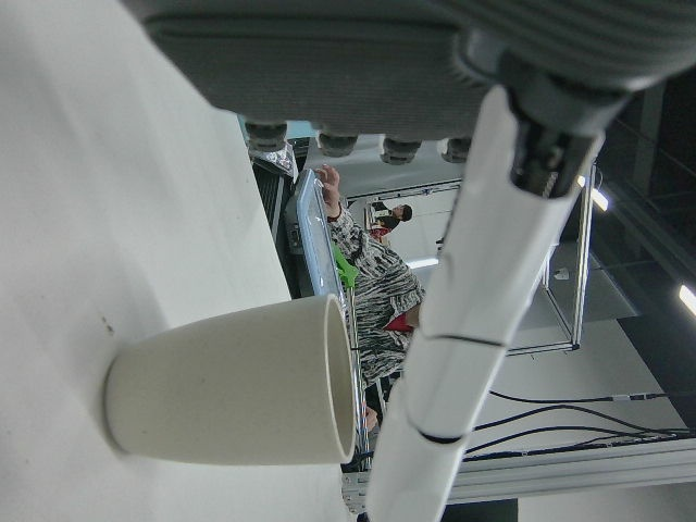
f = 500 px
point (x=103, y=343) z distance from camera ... 23 centimetres.
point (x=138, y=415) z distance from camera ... 22 centimetres.
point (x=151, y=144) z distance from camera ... 31 centimetres.
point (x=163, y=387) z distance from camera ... 22 centimetres.
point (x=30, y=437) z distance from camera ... 18 centimetres.
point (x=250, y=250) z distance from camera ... 48 centimetres.
